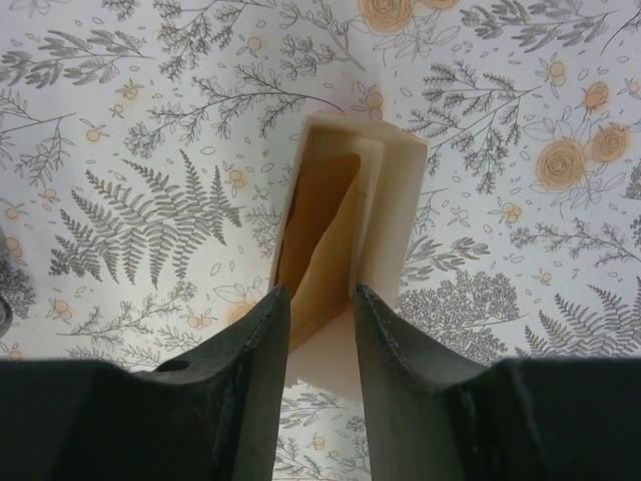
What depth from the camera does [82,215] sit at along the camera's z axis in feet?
0.98

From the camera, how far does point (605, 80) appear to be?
0.965 feet

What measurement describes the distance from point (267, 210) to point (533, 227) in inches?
8.49

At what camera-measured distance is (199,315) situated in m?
0.32

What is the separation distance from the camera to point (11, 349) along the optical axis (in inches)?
12.59

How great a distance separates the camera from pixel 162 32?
0.887 ft

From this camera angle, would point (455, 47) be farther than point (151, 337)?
No

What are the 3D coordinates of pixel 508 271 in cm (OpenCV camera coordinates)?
(15.4, 2.2, 32.7)

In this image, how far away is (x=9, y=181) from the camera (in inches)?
11.35

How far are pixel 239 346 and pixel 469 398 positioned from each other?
2.26 inches

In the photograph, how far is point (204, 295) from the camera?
318 millimetres

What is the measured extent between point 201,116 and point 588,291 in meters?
0.35

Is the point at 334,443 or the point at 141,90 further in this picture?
the point at 334,443

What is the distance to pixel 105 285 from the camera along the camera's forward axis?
311 millimetres

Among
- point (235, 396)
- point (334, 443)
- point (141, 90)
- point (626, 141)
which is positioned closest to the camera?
point (235, 396)

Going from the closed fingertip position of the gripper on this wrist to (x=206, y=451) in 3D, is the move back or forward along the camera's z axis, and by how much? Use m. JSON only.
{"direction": "back", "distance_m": 0.092}

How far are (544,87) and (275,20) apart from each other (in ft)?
0.67

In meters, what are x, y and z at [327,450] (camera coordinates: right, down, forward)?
(0.002, 0.190, 0.360)

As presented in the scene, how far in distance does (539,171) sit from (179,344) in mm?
324

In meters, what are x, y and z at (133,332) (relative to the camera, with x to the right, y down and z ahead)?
(-0.158, 0.072, 0.322)

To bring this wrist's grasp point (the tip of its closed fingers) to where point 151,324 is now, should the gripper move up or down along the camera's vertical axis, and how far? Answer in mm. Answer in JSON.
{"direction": "down", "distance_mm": 46}

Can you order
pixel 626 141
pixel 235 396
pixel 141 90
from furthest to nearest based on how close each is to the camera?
pixel 626 141, pixel 141 90, pixel 235 396

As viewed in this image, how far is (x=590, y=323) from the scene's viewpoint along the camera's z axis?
1.127ft

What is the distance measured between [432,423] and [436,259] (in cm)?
28.0

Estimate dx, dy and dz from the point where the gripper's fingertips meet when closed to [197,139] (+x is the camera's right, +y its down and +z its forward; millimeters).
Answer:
(-92, -97, 140)

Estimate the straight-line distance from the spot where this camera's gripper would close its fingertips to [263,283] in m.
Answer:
0.18
